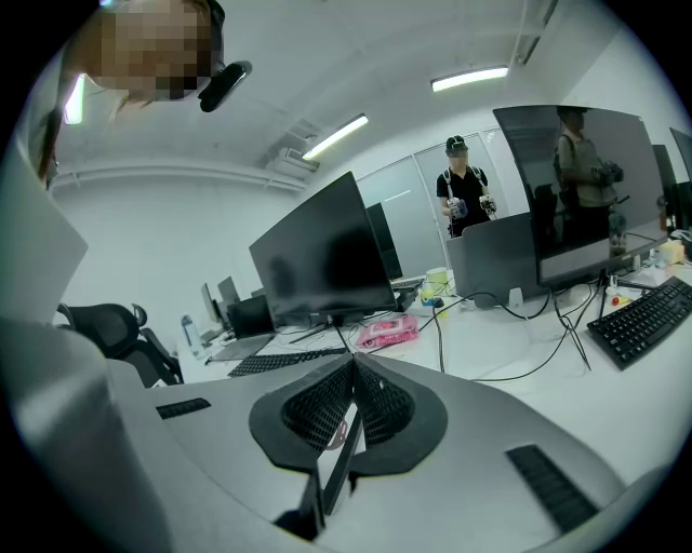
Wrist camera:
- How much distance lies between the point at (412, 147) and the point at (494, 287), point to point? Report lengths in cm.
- around 290.0 centimeters
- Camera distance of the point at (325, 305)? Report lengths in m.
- around 0.517 meters
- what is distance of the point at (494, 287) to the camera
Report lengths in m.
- around 0.364 meters
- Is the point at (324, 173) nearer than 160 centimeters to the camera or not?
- nope
